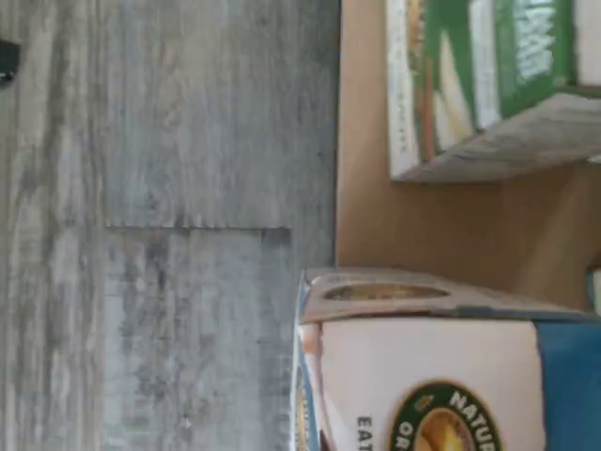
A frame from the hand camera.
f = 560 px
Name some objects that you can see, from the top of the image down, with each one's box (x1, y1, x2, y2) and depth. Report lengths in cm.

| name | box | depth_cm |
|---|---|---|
| brown cardboard box | [336, 0, 601, 308] | 32.6 |
| green and white box | [387, 0, 601, 181] | 16.6 |
| black plastic object | [0, 39, 21, 88] | 40.5 |

